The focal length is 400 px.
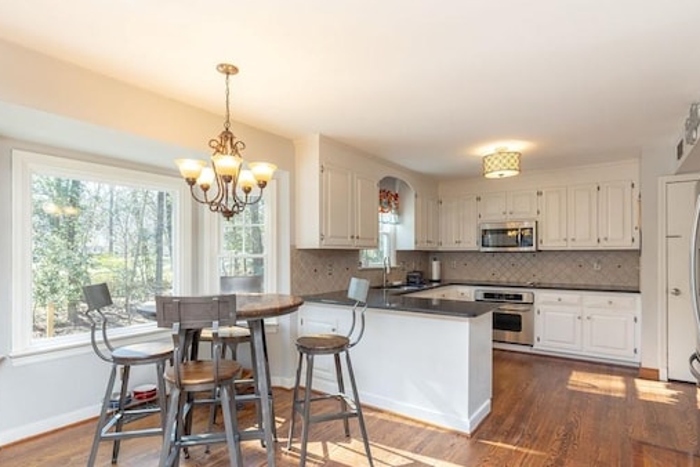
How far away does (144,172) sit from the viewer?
354 centimetres

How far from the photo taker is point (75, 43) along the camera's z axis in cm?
210

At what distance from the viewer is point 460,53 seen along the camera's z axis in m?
2.16

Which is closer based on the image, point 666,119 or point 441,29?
point 441,29

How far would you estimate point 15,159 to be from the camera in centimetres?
281

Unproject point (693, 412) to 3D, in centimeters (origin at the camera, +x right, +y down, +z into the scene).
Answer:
(277, 144, 318)

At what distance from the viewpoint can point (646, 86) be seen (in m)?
2.57

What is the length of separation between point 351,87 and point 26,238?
248cm

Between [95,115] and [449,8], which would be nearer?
[449,8]

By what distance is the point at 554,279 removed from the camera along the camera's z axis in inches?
213

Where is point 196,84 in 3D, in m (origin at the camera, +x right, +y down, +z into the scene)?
(-0.97, -0.94, 2.61)

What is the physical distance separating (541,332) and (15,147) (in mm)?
5387

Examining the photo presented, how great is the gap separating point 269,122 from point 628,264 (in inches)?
181

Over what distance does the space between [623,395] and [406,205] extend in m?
3.17

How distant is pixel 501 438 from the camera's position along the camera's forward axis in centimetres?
275

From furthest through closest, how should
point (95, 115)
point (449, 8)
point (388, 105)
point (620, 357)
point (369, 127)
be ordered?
point (620, 357)
point (369, 127)
point (388, 105)
point (95, 115)
point (449, 8)

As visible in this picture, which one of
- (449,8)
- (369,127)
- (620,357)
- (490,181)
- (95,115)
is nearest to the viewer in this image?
(449,8)

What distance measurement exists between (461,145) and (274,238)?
6.73ft

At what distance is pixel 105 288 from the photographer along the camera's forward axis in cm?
233

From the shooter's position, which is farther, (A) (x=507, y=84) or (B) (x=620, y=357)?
(B) (x=620, y=357)

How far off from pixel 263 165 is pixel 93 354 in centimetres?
207

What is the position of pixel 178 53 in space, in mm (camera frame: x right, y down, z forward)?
(-910, -958, 2192)

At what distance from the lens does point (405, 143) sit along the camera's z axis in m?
3.95
